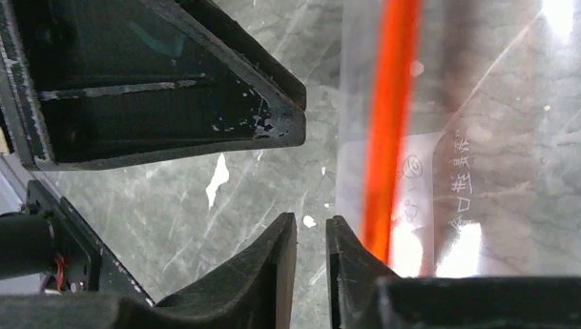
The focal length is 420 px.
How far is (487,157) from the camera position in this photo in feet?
0.504

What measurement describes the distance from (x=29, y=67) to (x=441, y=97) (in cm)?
14.2

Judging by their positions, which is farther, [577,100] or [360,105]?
[360,105]

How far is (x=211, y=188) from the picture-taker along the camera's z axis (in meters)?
0.281

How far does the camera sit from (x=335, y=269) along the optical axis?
9.1 centimetres

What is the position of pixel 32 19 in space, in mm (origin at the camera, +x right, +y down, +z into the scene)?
(-69, -39, 118)

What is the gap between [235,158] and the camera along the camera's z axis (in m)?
0.263

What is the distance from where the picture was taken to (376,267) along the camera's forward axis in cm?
9.0

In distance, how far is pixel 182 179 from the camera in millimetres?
305

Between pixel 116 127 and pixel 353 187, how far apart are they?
0.108 m

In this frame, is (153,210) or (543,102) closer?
(543,102)

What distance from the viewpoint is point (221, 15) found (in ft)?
0.567

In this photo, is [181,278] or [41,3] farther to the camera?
[181,278]

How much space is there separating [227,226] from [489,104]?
0.176 meters

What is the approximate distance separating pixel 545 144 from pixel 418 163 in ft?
0.165

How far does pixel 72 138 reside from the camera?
13.2 centimetres

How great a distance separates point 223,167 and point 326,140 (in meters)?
0.087

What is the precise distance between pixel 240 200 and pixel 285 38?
0.100 meters

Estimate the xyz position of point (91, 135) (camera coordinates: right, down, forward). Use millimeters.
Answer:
(-63, -9, 136)

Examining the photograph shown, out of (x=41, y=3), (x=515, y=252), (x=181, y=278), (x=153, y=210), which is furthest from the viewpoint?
(x=153, y=210)

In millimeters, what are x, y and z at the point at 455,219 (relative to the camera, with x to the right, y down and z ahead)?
(67, 23, 163)

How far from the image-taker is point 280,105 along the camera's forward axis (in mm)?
139

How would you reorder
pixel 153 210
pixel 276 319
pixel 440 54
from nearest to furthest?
pixel 276 319
pixel 440 54
pixel 153 210
